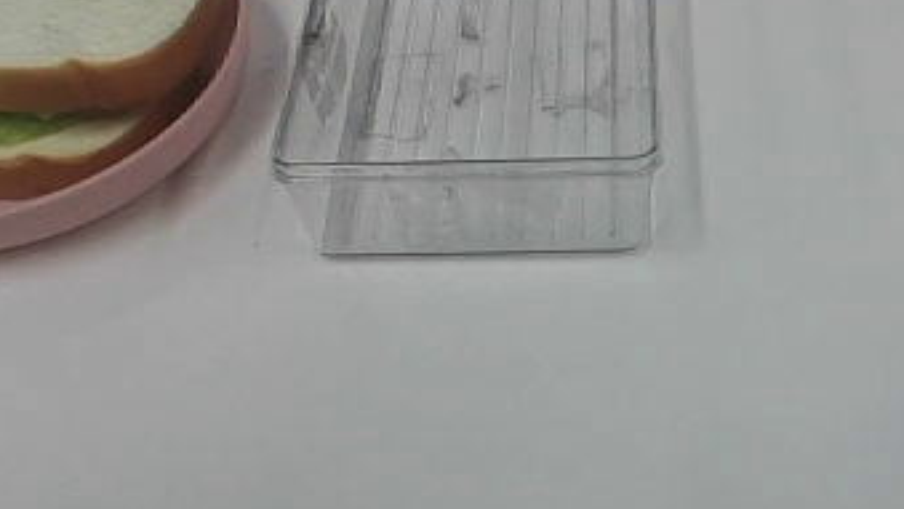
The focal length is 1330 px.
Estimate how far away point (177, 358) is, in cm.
45.7
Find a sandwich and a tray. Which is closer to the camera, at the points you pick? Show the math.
Sandwich: at (12, 38), depth ~ 48.8 cm
Tray: at (476, 57), depth ~ 55.3 cm
Depths: 48.8 < 55.3
Closer: sandwich
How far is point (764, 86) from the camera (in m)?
0.531
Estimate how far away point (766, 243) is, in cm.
47.5
